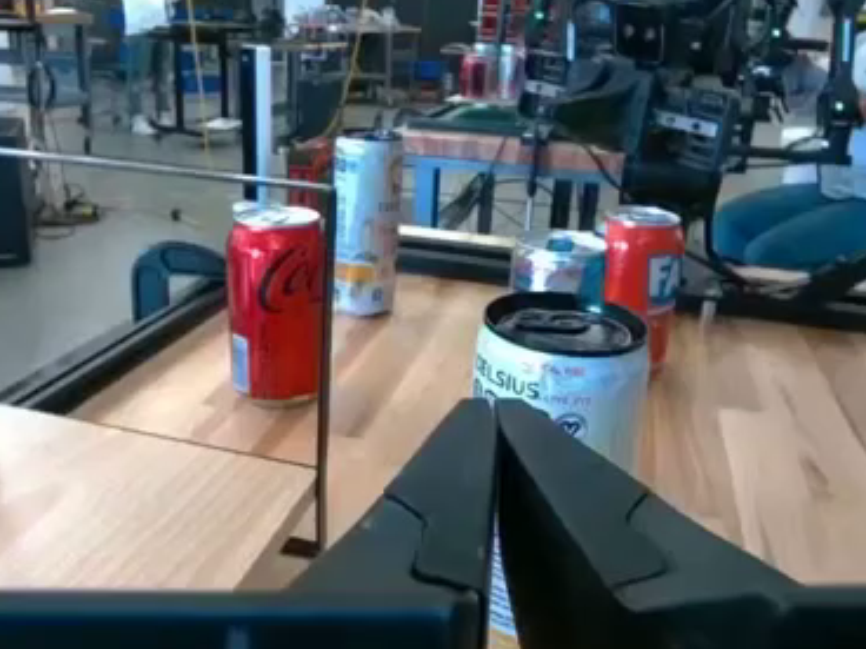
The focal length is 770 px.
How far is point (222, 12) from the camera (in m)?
4.746
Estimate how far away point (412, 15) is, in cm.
462.0
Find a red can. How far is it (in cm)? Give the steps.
Pixel: (276, 264)
Edge pixels: (275, 205), (275, 403)
Apparent size = 403 − 205 = 198 px
Physical size ≈ 12.8 cm
Distance = focal length × physical size ÷ apparent size = 770 × 12.8 ÷ 198 = 49.8 cm
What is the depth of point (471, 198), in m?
2.777
